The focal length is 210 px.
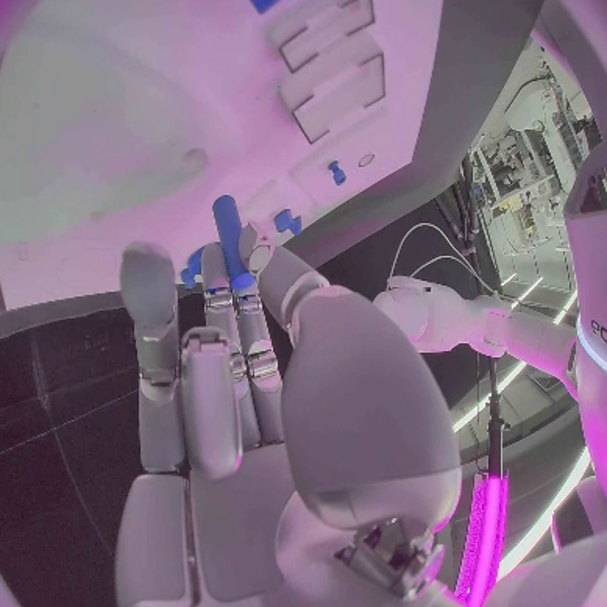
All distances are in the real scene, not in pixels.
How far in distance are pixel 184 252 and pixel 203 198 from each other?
3.41 inches

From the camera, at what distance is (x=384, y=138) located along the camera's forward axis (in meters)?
0.20

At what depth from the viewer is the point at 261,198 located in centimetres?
22.0

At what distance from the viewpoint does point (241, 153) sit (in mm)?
149

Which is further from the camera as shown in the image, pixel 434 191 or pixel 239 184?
pixel 434 191

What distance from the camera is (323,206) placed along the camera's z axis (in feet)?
1.03

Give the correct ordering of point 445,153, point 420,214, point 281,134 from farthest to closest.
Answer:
point 420,214
point 445,153
point 281,134

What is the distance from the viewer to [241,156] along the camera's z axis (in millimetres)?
152

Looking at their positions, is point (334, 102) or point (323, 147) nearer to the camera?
point (334, 102)

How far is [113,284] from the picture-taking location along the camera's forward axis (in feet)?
0.62

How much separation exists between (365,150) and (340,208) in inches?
5.70

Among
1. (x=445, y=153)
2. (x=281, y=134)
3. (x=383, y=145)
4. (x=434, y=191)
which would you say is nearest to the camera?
(x=281, y=134)

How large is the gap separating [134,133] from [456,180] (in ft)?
2.54

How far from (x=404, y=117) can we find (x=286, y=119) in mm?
138

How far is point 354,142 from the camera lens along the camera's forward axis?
0.629ft

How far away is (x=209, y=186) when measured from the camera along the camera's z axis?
0.534 ft

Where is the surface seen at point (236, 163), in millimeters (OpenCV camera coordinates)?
(-55, -94, 156)

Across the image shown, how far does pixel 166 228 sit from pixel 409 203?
589mm

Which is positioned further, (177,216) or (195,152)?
(177,216)

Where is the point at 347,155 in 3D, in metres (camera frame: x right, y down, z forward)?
(0.048, -0.129, 0.207)

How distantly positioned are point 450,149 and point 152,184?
446mm

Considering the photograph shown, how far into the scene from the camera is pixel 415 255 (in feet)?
2.30

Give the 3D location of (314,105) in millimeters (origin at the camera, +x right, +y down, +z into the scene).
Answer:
(8, -103, 115)
